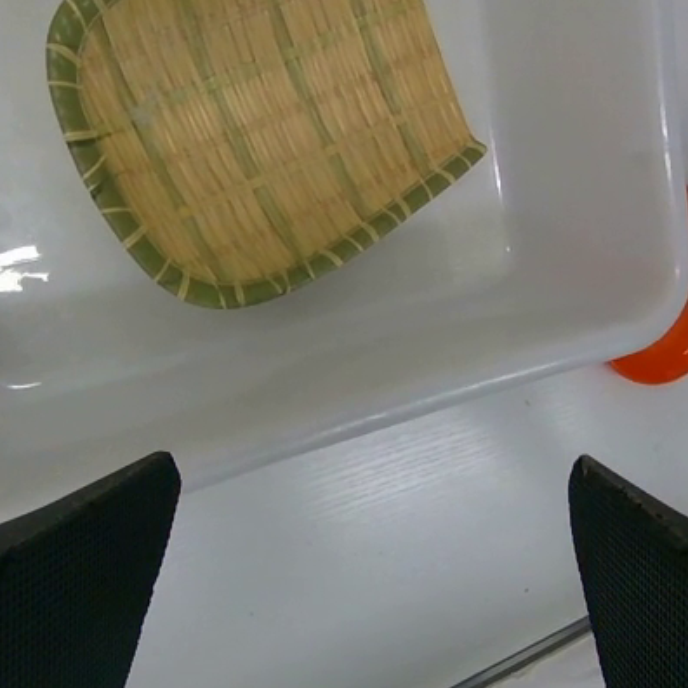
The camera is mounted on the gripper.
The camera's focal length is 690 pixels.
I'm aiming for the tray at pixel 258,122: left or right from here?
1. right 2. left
2.
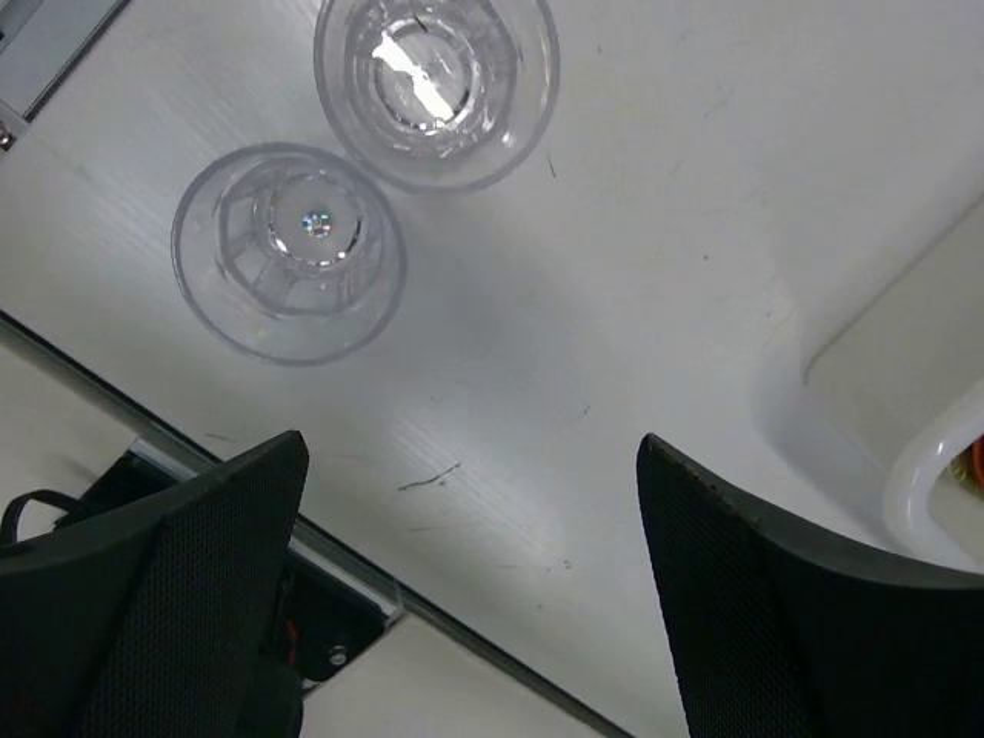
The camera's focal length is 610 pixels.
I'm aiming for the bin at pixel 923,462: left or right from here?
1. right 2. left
1.
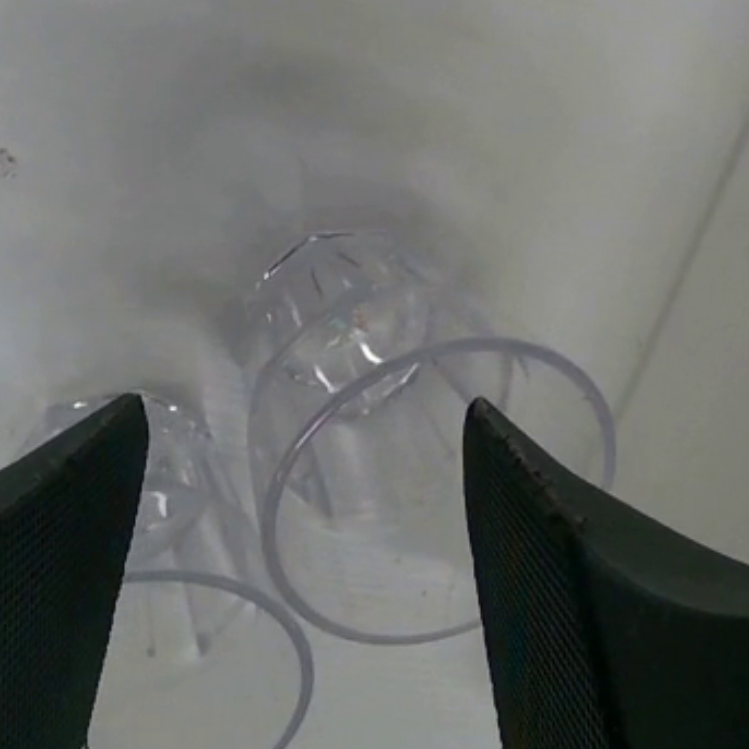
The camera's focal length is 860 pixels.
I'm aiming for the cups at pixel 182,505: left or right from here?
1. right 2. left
2.
